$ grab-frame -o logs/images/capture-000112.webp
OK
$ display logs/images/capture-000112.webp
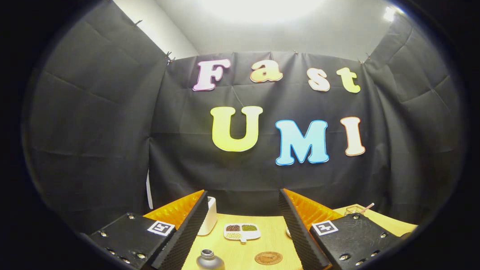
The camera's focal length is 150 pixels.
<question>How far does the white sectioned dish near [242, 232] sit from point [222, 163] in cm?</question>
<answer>44.1 cm</answer>
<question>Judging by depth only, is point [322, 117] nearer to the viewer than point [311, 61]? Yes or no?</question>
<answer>yes</answer>
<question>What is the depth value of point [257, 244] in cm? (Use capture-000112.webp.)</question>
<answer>41.2 cm</answer>
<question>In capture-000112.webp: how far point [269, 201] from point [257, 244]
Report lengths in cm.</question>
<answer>34.5 cm</answer>
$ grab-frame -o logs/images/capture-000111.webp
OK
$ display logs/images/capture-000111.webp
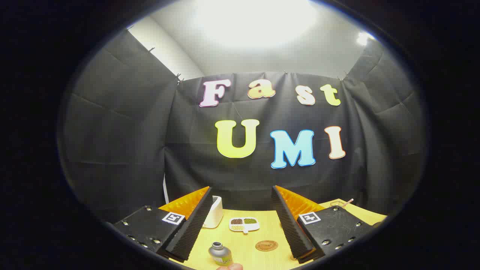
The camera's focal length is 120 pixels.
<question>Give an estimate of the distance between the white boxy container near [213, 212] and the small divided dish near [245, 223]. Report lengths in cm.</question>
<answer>20.8 cm</answer>
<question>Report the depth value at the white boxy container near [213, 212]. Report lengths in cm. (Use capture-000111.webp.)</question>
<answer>43.9 cm</answer>
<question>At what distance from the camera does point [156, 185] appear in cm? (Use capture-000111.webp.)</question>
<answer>67.1 cm</answer>
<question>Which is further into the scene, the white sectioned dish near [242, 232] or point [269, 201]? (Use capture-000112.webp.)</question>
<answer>point [269, 201]</answer>
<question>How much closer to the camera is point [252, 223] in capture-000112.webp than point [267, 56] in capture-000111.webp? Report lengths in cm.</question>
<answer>110.1 cm</answer>
